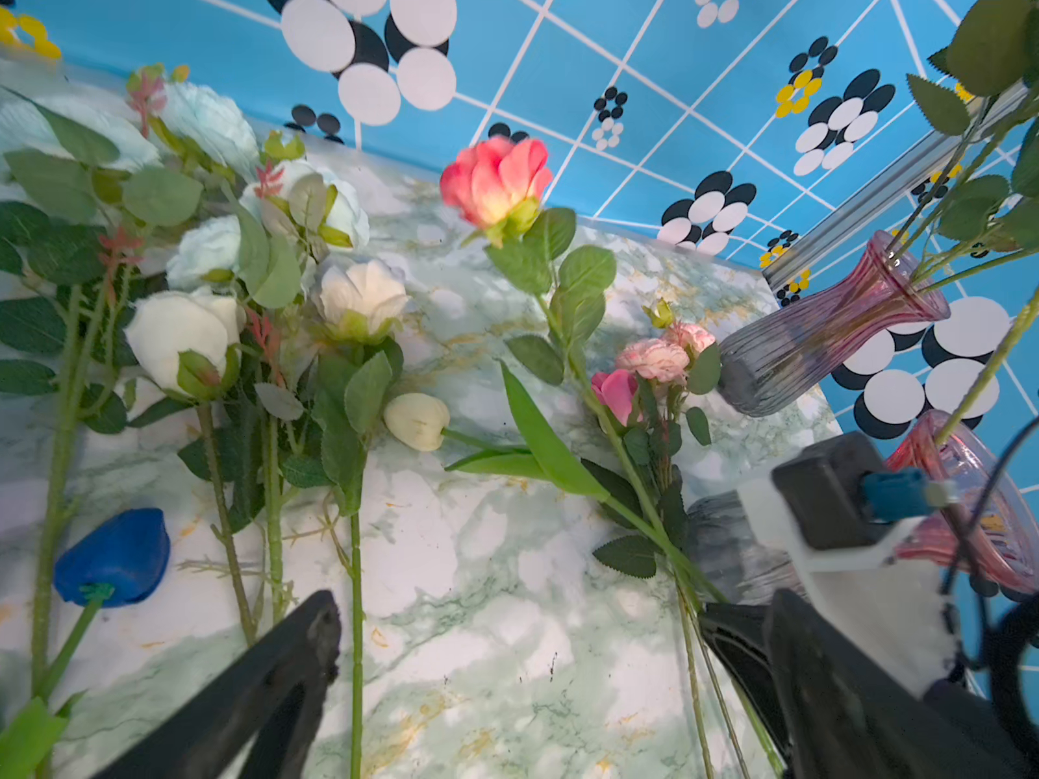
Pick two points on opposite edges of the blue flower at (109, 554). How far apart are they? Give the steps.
Real span ≈ 3.8 cm
Edge pixels: (102, 524), (123, 605)
Span in the image = sqrt((123 - 102)^2 + (605 - 524)^2) = 84 px
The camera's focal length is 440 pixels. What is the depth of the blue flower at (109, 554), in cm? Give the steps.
Depth = focal length * real span / span in the image = 440 * 3.8 / 84 = 19.9 cm
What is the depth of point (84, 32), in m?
0.34
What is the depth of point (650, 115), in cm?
51.9
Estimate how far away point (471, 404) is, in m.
0.36
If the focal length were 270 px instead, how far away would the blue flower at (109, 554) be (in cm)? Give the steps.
Depth = focal length * real span / span in the image = 270 * 3.8 / 84 = 12.2 cm
